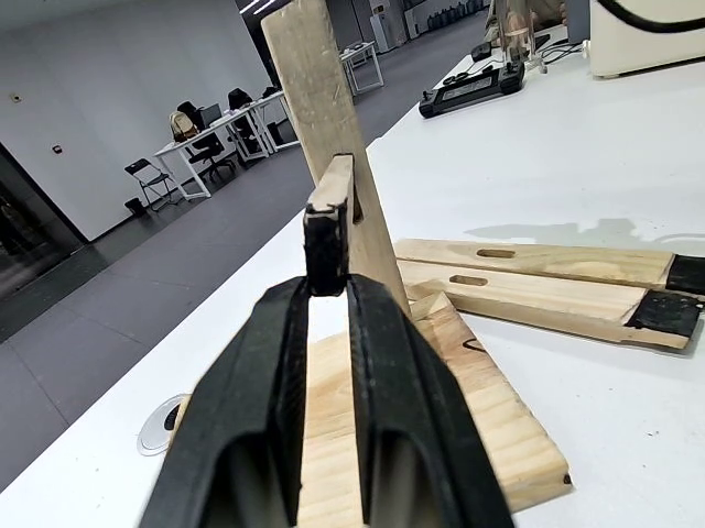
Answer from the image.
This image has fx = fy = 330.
Looking from the camera, how much further away is the surface at (661, 248) than the leg near (328, 132) in cm? Tell me briefly. 8.5 centimeters, approximately.
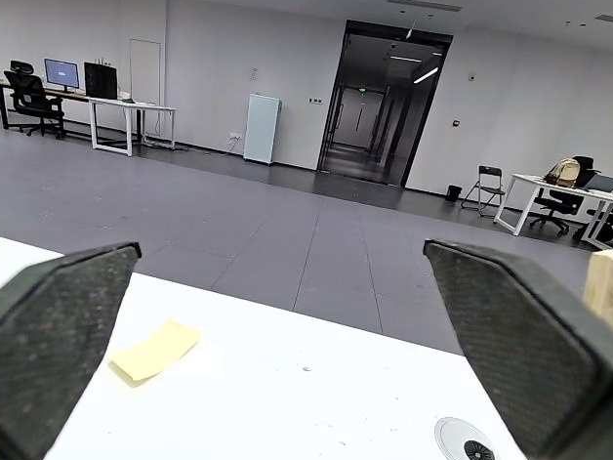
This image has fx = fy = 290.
Looking from the camera, how much further away is the surface at (194, 408) than the surface at (486, 378) in cm? Tell me briefly. 19.6 centimeters, approximately.
